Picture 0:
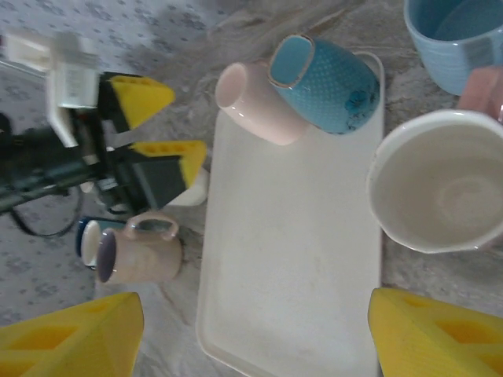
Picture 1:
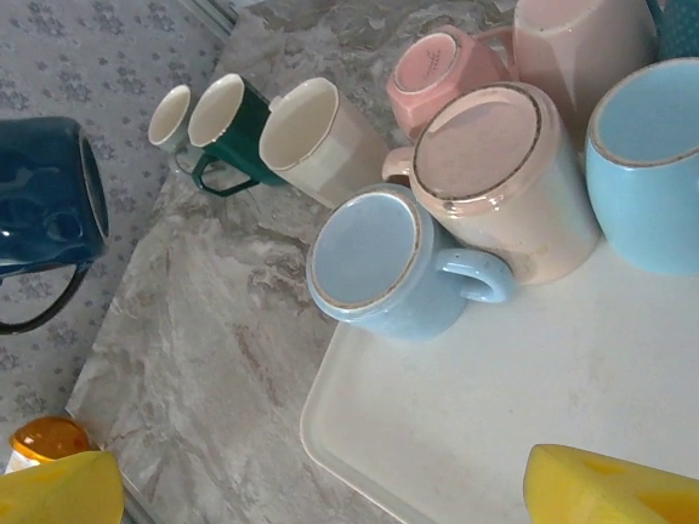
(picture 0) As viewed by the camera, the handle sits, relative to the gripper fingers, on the left.
